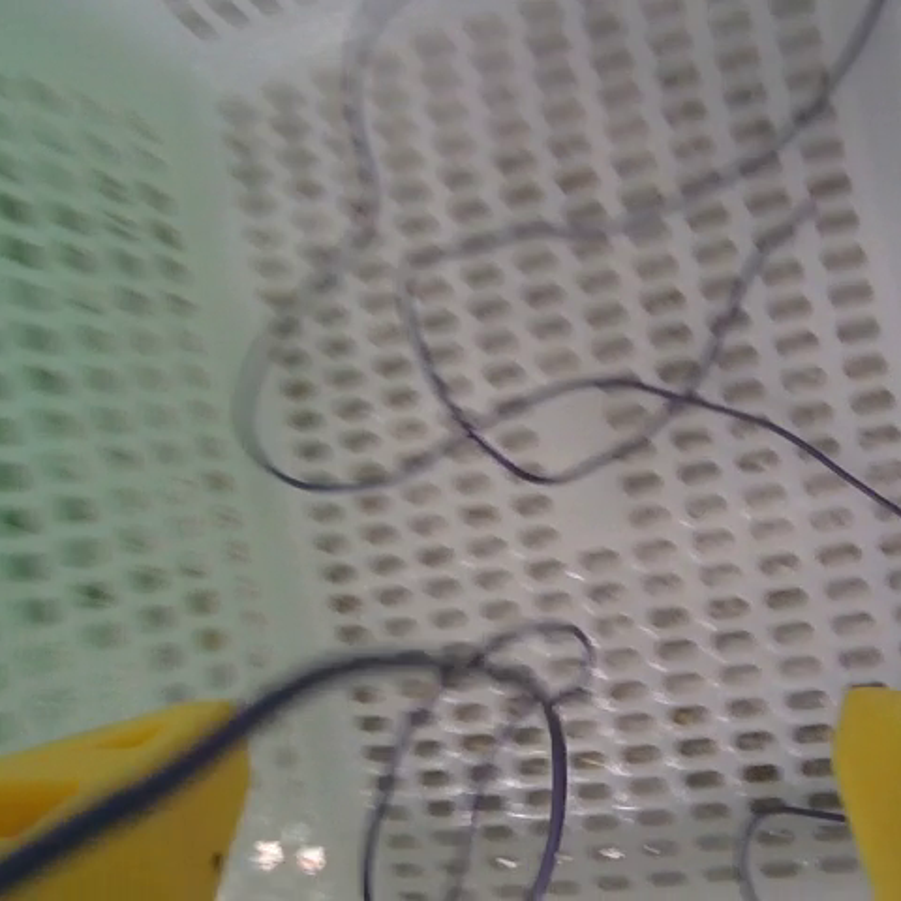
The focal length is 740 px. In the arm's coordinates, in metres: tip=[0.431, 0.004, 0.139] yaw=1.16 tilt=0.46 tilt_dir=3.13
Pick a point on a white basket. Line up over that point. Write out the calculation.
White basket: pixel (147, 177)
Spot straight below the gripper: (615, 569)
Offset right in the image ≈ -0.128 m
Offset up in the image ≈ 0.113 m
Image right, in the arm's axes = (cos(yaw), sin(yaw)) = (cos(1.16), sin(1.16)) = (0.399, 0.917)
Image up, in the arm's axes = (-sin(yaw), cos(yaw)) = (-0.917, 0.399)
Move = offset right · image right + offset up · image up = -0.128 · (0.399, 0.917) + 0.113 · (-0.917, 0.399) = (-0.155, -0.072) m
New position = tip + move = (0.431, 0.004) + (-0.155, -0.072) = (0.276, -0.068) m
Length of the move = √((-0.155)² + (-0.072)²) = 0.171 m
Already lined up (within 0.02 m)? 0.171 ≥ 0.02, so no
